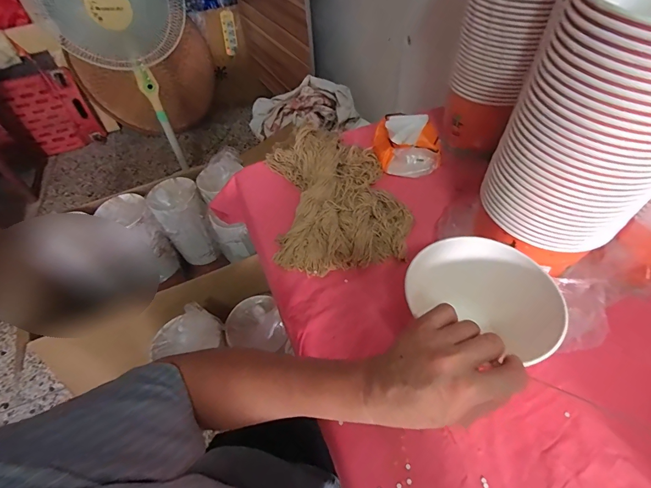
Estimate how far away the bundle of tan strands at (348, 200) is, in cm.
64.7
